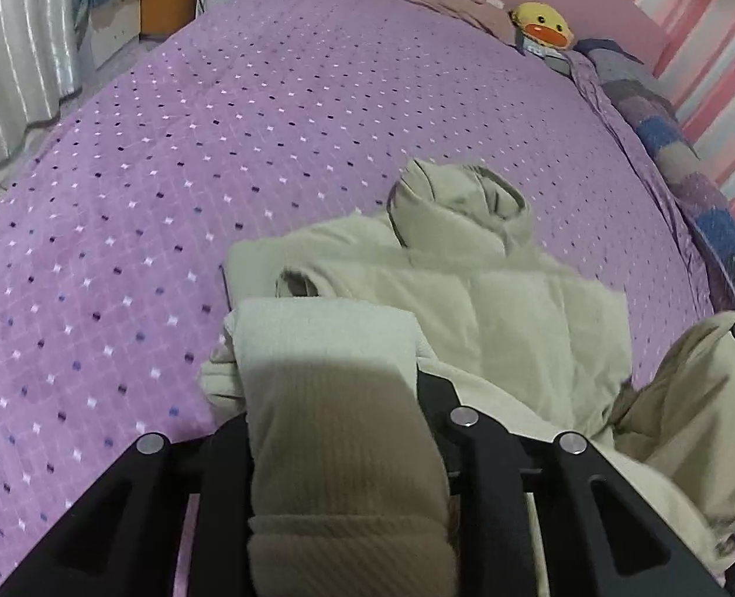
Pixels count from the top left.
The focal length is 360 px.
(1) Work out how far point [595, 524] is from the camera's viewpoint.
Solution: The image puts point [595, 524] at a depth of 4.8 cm.
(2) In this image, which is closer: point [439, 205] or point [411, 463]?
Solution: Comparing point [439, 205] with point [411, 463], the nearer to the camera is point [411, 463].
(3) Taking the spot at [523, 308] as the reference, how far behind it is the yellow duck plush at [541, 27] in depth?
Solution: In this image, the yellow duck plush at [541, 27] is behind the spot at [523, 308] by roughly 78.0 cm.
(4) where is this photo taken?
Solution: it looks like a bedroom, with clothing being handled on a bed.
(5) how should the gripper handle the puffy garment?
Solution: pinch the fabric and lift gently
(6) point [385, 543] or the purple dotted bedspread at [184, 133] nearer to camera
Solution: Of point [385, 543] and the purple dotted bedspread at [184, 133], nearest the camera position is point [385, 543].
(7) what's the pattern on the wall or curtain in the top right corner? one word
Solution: stripes
